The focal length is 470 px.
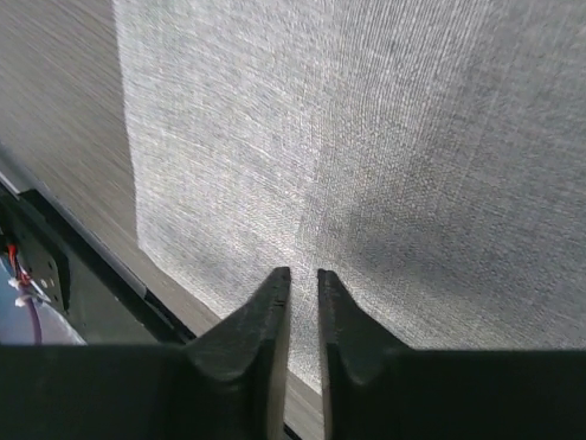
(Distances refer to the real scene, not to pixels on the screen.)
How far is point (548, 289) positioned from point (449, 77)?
5.8cm

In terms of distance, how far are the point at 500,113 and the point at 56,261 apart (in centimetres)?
33.7

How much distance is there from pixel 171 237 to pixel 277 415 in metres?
0.15

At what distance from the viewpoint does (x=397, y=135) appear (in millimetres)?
124

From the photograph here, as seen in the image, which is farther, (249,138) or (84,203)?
(84,203)

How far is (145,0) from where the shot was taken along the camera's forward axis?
175 millimetres

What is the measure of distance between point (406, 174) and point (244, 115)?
0.212 ft

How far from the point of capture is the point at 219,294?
228 millimetres

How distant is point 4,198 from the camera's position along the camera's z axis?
14.98 inches

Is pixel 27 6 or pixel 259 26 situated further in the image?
pixel 27 6

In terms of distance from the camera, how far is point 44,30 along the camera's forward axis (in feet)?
0.79

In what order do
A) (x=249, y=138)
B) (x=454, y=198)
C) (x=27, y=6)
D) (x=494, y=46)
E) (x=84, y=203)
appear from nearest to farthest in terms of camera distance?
(x=494, y=46) < (x=454, y=198) < (x=249, y=138) < (x=27, y=6) < (x=84, y=203)

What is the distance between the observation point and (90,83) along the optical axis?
9.11 inches

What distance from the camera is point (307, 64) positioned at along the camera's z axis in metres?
0.14

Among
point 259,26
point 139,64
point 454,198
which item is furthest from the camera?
point 139,64

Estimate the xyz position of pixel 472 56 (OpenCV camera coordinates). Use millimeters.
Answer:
(41, -37, 104)

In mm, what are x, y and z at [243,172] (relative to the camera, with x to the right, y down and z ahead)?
(-19, -18, 177)

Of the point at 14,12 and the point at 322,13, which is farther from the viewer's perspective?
the point at 14,12

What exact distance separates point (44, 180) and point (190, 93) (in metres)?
0.20

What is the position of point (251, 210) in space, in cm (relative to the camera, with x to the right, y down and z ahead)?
(-1.6, -0.4, 18.3)

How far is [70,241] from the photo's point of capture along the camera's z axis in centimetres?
34.3

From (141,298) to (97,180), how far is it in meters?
0.09

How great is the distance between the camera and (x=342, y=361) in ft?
0.24
